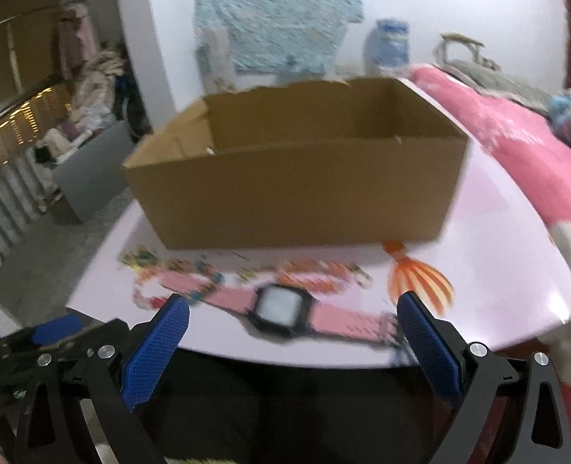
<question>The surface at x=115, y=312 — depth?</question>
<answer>Roughly 230 mm.</answer>
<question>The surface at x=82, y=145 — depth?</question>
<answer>Roughly 1097 mm.</answer>
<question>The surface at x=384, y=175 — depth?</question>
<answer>Roughly 188 mm.</answer>
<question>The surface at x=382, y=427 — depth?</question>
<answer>Roughly 147 mm.</answer>
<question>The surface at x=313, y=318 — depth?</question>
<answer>Roughly 193 mm.</answer>
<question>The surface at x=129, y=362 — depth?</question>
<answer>Roughly 64 mm.</answer>
